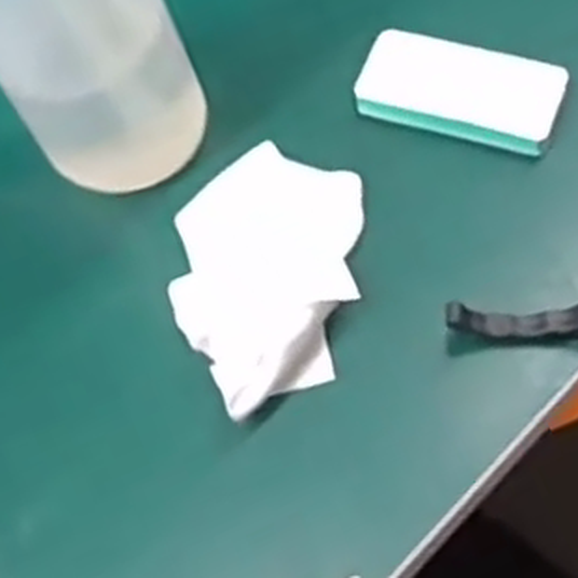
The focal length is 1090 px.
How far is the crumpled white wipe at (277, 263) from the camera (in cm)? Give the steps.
Endpoints: (252, 148), (250, 415)
True size ≈ 11.3 cm
Apparent size = √((252 - 250)² + (415 - 148)²) = 267 px
Depth = focal length × true size / apparent size = 1090 × 11.3 / 267 = 46.1 cm
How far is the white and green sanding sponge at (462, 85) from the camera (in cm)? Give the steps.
Endpoints: (362, 66), (558, 114)
True size ≈ 9.5 cm
Apparent size = √((558 - 362)² + (114 - 66)²) = 202 px
Depth = focal length × true size / apparent size = 1090 × 9.5 / 202 = 51.3 cm
